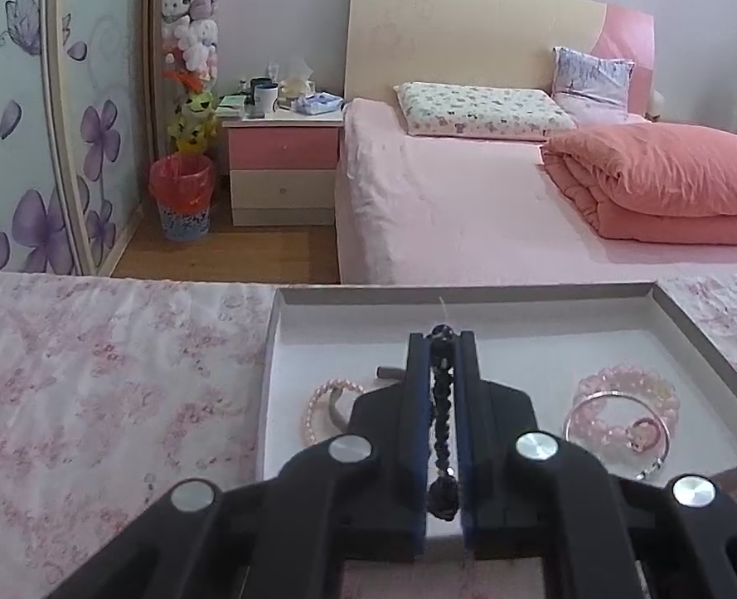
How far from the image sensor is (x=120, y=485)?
26.3 cm

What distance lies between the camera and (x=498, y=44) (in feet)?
6.404

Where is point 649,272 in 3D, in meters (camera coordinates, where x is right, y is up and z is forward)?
(0.657, 0.048, 1.070)

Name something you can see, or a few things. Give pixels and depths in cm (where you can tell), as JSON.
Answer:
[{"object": "pink floral cloth", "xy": [29, 414], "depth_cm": 29.2}, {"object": "silver bangle", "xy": [626, 418]}, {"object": "nightstand", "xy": [282, 165], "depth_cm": 190.4}, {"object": "pink bed", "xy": [485, 215], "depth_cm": 126.6}, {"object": "pink pearl bracelet", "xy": [323, 410]}, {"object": "grey tray", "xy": [685, 375], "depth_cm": 34.8}]

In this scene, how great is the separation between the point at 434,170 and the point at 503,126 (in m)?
0.451

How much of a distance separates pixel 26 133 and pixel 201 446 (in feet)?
4.107

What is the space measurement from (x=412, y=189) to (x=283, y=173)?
0.735 m

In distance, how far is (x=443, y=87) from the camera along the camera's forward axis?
1.923 metres

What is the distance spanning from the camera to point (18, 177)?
1.085m

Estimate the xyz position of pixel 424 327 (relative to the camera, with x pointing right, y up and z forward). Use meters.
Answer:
(0.043, -0.022, 0.392)

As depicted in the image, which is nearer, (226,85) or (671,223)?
(671,223)

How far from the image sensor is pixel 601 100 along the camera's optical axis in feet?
6.451

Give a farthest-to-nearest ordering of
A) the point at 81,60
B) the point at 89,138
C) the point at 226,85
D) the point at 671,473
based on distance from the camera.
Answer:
the point at 226,85
the point at 89,138
the point at 81,60
the point at 671,473

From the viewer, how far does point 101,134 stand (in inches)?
61.24

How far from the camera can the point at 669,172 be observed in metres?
1.087

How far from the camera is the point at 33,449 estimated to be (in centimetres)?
27.0

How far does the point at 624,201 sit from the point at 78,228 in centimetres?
158.1

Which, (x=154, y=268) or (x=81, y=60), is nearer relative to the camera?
(x=81, y=60)
